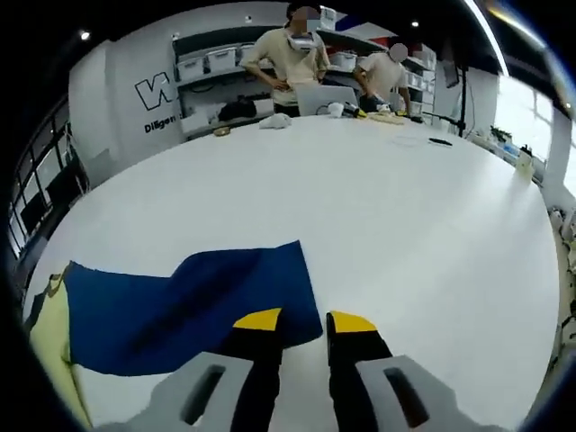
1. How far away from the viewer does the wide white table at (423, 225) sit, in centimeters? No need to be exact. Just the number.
19
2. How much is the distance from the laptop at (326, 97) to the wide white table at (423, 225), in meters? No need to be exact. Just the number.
1.08
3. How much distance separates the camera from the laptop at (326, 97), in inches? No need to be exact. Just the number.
37
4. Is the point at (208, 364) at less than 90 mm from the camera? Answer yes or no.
yes
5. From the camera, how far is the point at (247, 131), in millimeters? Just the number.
685
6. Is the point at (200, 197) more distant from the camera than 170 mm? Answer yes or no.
yes
